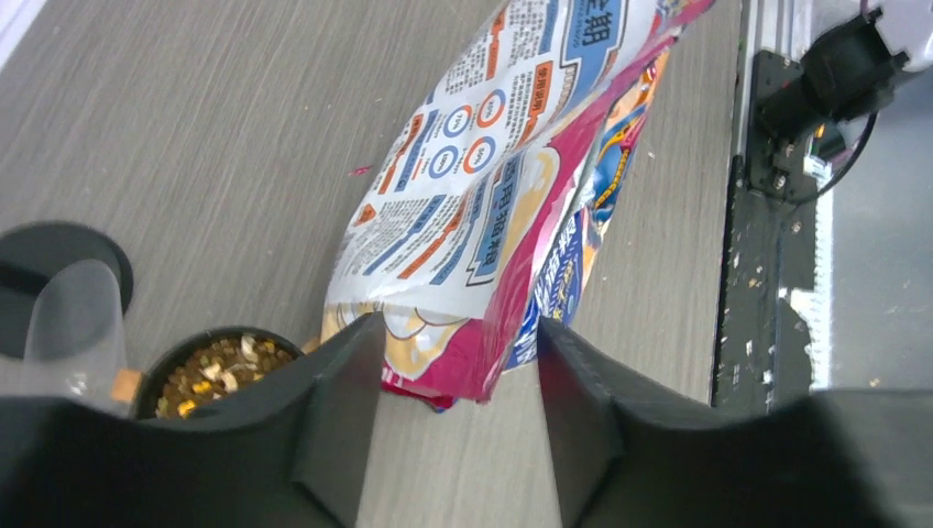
How far is the round-based stand @ (43, 246) from where the picture was taken? 36.6 centimeters
what's the side-to-side gap from the fingers to the round-based stand @ (43, 246) 32.6 centimeters to the left
